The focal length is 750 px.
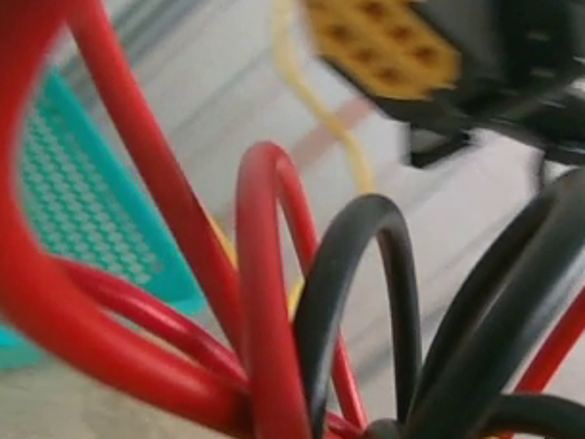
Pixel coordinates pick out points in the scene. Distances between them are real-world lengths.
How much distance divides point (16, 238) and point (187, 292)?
1.841 ft

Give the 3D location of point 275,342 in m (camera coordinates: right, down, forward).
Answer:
(-0.001, 0.011, 0.067)

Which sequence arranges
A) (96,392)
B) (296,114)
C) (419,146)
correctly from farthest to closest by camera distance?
(296,114)
(96,392)
(419,146)

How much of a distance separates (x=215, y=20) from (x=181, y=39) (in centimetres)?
4.7

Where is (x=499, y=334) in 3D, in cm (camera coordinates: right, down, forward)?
(1.7, 0.9, 6.0)

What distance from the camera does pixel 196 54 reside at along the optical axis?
873 millimetres

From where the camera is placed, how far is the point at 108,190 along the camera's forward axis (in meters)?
0.638

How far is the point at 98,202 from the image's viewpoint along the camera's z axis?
0.638m

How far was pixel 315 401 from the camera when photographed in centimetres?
6.8

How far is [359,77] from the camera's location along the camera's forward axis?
0.873 feet

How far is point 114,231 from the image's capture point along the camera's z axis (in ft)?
2.068

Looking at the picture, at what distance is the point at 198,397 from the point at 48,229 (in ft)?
1.997

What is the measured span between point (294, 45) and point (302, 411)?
79.8 centimetres

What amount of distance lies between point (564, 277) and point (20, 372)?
1.785ft

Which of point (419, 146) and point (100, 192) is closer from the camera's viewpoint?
point (419, 146)

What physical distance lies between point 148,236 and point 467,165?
1.130ft

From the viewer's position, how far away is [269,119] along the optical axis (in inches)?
33.28

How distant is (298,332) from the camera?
7.2 centimetres

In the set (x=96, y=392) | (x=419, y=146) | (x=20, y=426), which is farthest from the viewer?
(x=96, y=392)

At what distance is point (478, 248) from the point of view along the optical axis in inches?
30.44

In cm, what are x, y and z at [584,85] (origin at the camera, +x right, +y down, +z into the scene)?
(10.8, -5.0, 26.7)

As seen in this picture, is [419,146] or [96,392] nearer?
[419,146]
